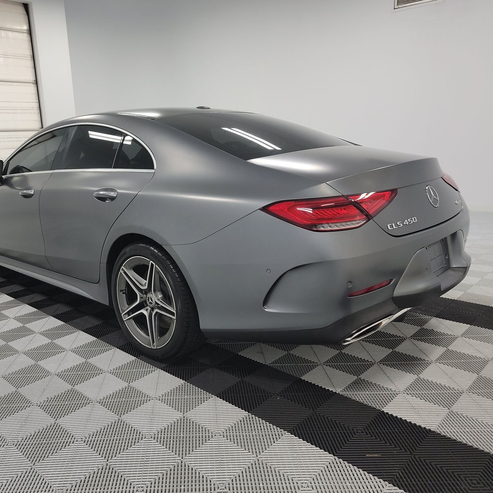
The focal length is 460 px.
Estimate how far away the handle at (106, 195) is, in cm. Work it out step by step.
Endpoints: (93, 194), (117, 194)
Physical size ~ 13.7 cm
Apparent size = 117 - 93 = 24 px
Depth = focal length * physical size / apparent size = 460 * 13.7 / 24 = 262.6 cm
